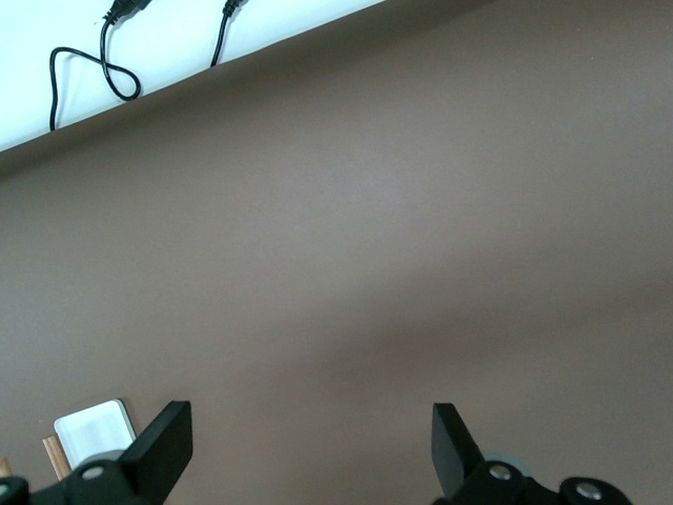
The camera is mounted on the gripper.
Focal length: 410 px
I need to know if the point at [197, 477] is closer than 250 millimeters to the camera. No
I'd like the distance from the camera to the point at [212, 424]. Approximately 58.2 centimeters
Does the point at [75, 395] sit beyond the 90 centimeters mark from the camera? No
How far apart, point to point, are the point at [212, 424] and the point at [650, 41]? Approximately 76.6 centimeters
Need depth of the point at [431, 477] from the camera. Approximately 55.8 centimeters
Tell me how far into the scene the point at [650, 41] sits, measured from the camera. Approximately 50.4 centimeters
